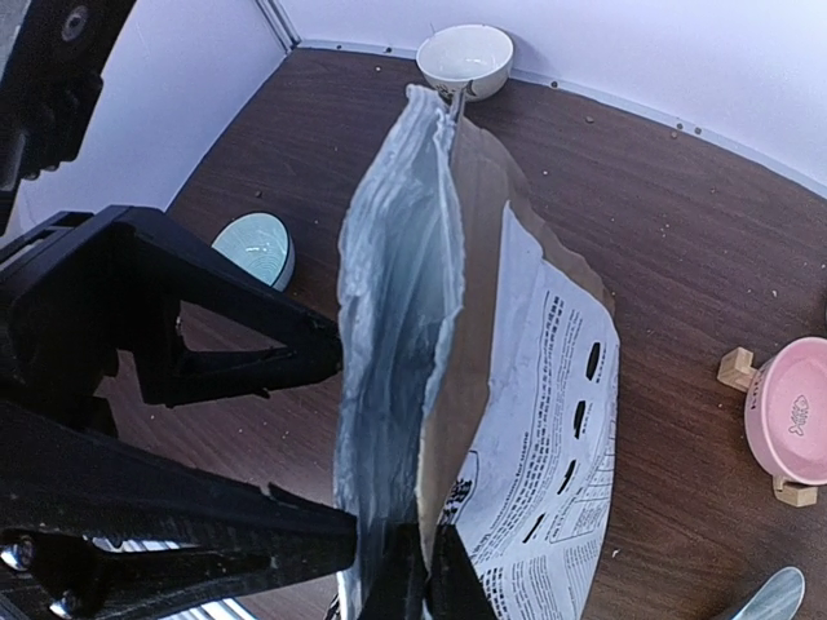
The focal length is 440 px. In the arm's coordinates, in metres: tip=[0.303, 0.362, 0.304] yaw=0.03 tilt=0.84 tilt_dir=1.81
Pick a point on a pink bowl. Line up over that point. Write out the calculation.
Pink bowl: at (785, 410)
Where the gripper would land: (504, 498)
Error right in the picture ~ 0.263 m
Error up in the picture ~ 0.040 m
Picture right, in the arm's axes = (cos(yaw), sin(yaw)) = (cos(0.03), sin(0.03)) = (1.000, 0.030)
Picture up, in the arm's axes = (-sin(yaw), cos(yaw)) = (-0.030, 1.000)
Move = error right * picture right + error up * picture up = 0.263 * (1.000, 0.030) + 0.040 * (-0.030, 1.000) = (0.262, 0.048) m
New position = tip + move = (0.303, 0.362) + (0.262, 0.048) = (0.565, 0.410) m
Distance to move = sqrt(0.262**2 + 0.048**2) = 0.266 m
Lined up before moving (within 0.02 m)? 0.266 >= 0.02, so no
